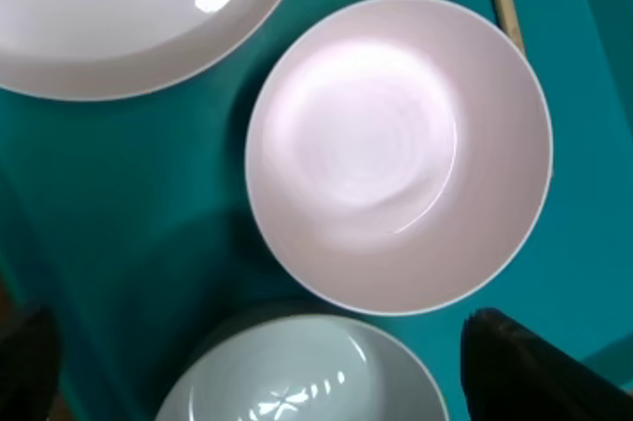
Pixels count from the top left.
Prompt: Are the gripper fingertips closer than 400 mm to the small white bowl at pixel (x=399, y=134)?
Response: yes

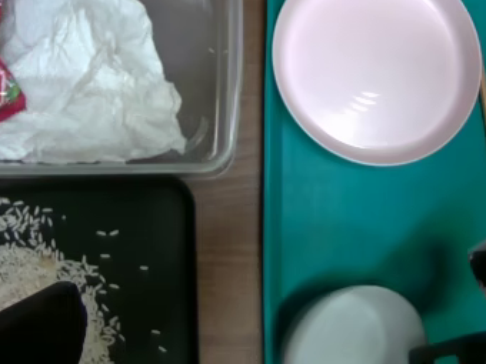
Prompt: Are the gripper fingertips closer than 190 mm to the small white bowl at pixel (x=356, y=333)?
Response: no

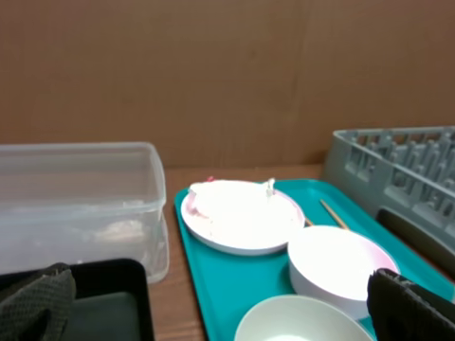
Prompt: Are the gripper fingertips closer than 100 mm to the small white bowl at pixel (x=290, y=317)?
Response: no

